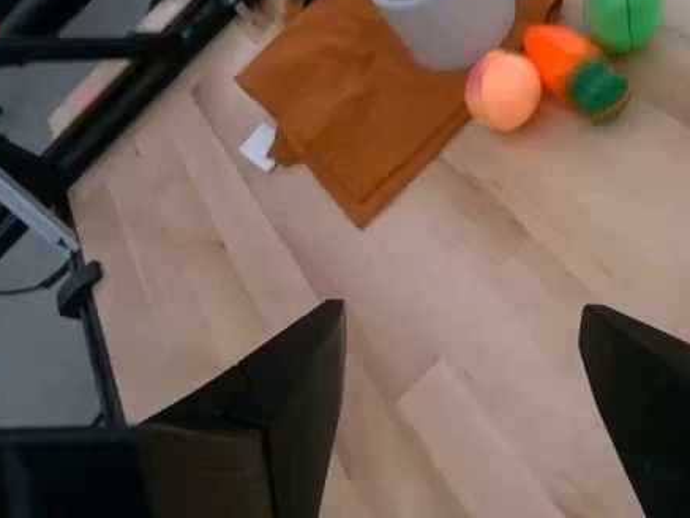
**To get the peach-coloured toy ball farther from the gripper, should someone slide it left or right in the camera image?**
right

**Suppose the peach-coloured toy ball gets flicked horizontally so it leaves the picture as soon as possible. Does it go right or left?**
right

